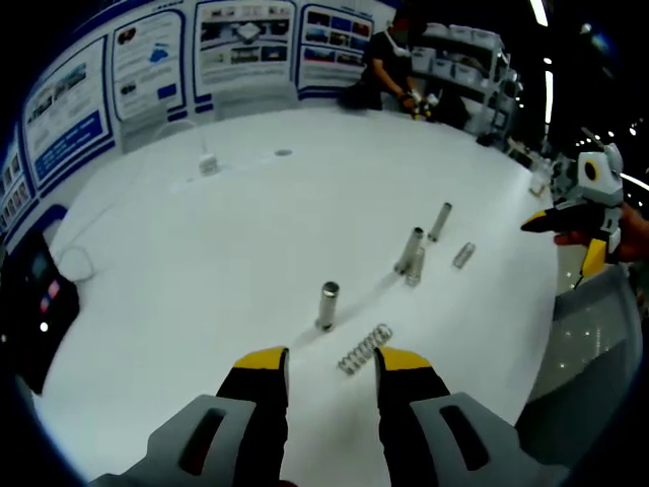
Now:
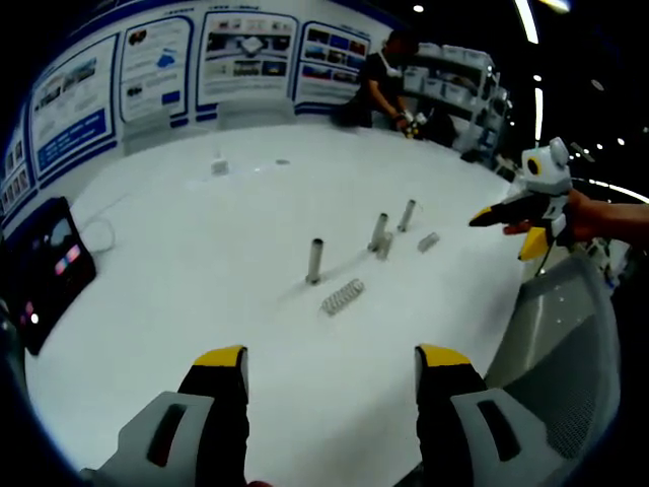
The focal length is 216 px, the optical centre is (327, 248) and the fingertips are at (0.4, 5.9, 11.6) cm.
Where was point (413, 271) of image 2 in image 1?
[449, 296]
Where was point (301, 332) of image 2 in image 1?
[314, 398]
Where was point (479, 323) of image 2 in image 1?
[519, 359]
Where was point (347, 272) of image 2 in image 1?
[369, 307]
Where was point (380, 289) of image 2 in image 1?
[413, 325]
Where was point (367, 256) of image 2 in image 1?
[394, 281]
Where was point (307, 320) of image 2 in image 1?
[322, 381]
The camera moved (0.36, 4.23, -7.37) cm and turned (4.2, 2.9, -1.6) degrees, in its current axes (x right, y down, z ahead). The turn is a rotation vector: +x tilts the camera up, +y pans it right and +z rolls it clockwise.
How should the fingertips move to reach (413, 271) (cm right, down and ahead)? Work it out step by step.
Match in image 1: (449, 296)
Lens distortion: too large to triangulate
Depth by eye: about 28.1 cm
Right of the camera: about 11.8 cm
Down from the camera: about 3.1 cm
From the fingertips = (right, down, depth) - fingertips = (11.8, 3.1, 28.1) - (0.4, 5.9, 11.6) = (11.4, -2.8, 16.5) cm
Would closing now pinch that exact spot? no
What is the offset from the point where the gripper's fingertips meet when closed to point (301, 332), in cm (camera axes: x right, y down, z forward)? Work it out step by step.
Match in image 1: (314, 398)
Lens distortion: too large to triangulate
Depth by eye: about 19.6 cm
Right of the camera: about -2.5 cm
Down from the camera: about 8.1 cm
From the fingertips = (right, down, depth) - fingertips = (-2.5, 8.1, 19.6) - (0.4, 5.9, 11.6) = (-2.9, 2.2, 8.0) cm
Would closing now pinch that exact spot? no
